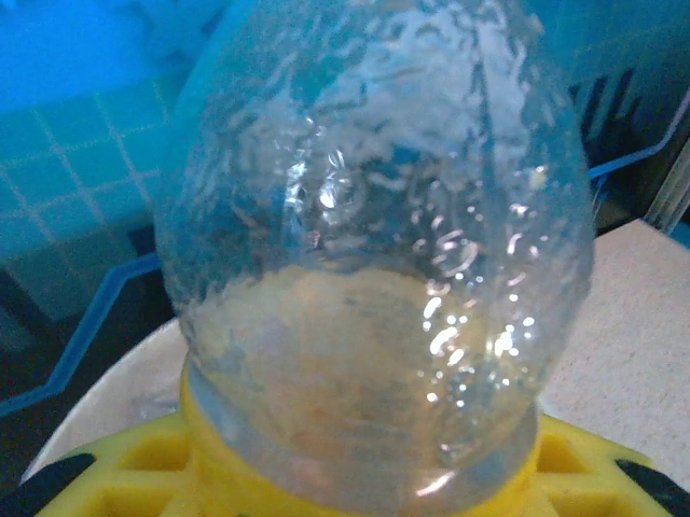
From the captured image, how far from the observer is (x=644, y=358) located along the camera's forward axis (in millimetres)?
545

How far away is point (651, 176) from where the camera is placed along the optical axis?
0.67m

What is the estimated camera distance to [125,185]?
12.55 inches

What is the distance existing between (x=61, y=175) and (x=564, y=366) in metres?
0.58

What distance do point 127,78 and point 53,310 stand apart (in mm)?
211

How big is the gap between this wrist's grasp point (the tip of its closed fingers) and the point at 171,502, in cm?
4.5

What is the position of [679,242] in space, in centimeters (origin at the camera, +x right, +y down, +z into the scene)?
(57.5, -2.6, 71.2)

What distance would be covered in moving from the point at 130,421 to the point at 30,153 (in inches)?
7.46

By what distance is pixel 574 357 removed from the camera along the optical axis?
55.3 cm

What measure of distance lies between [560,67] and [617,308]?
0.36m

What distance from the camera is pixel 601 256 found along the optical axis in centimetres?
67.7

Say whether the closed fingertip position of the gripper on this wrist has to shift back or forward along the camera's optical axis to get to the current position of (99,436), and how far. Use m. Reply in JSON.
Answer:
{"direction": "forward", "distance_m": 0.138}

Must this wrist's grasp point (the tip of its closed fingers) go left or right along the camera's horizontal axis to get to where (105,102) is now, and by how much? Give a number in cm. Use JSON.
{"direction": "left", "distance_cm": 16.3}

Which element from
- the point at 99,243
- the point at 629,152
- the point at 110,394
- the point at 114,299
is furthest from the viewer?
the point at 629,152

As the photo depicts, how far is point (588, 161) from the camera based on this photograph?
22.43 inches

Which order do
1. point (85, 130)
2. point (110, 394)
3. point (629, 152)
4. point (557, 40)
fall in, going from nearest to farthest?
point (110, 394), point (85, 130), point (557, 40), point (629, 152)

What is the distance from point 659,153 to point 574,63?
0.31m

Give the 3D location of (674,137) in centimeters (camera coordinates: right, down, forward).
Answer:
(49.6, -18.2, 62.6)

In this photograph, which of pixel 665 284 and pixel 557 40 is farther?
pixel 665 284

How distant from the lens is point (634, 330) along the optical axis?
1.889 feet

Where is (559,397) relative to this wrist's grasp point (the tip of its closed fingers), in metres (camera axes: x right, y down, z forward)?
(0.264, 0.139, 0.422)

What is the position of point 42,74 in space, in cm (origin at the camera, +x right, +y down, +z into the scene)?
(-18.6, -11.3, 25.5)

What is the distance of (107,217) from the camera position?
1.073 ft

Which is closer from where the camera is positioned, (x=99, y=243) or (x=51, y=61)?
(x=51, y=61)

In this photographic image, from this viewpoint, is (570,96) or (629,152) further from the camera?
(629,152)

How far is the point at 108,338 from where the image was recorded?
398mm

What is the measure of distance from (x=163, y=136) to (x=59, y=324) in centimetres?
19.8
